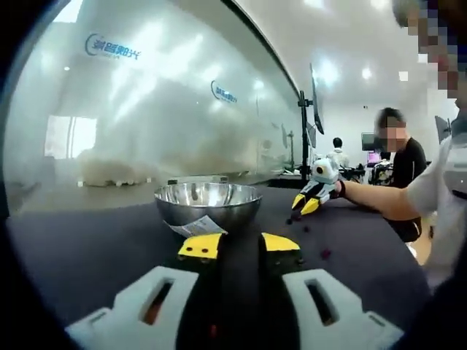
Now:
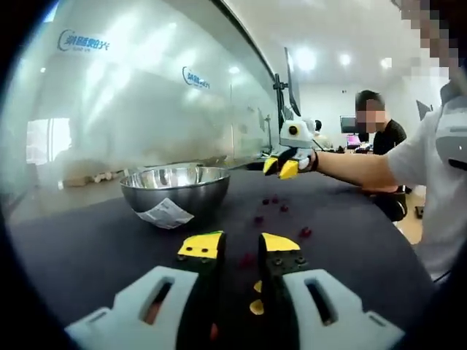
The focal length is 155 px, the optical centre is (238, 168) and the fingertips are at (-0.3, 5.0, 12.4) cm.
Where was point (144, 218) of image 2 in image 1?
[177, 230]
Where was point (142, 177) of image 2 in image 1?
[174, 190]
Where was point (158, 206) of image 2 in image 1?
[196, 222]
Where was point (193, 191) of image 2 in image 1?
[228, 211]
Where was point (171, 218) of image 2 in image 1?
[205, 233]
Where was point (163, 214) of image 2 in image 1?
[199, 229]
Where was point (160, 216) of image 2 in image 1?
[195, 231]
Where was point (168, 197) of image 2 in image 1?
[207, 215]
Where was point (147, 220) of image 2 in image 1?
[179, 233]
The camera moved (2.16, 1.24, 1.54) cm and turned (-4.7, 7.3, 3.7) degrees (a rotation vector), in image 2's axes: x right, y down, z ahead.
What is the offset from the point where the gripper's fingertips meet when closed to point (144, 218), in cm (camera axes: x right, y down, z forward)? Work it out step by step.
Match in image 1: (177, 230)
Lens distortion: too large to triangulate
Depth: about 18.7 cm
Right of the camera: about -13.6 cm
Down from the camera: about 7.3 cm
Offset = (right, down, depth) - fingertips = (-13.6, 7.3, 18.7) - (-0.3, 5.0, 12.4) = (-13.3, 2.3, 6.3) cm
Between the fingers? no
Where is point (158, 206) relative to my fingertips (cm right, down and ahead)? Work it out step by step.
Match in image 1: (196, 222)
Lens distortion: too large to triangulate
Depth: about 16.9 cm
Right of the camera: about -9.8 cm
Down from the camera: about 4.8 cm
Offset = (right, down, depth) - fingertips = (-9.8, 4.8, 16.9) - (-0.3, 5.0, 12.4) = (-9.5, -0.2, 4.5) cm
Between the fingers? no
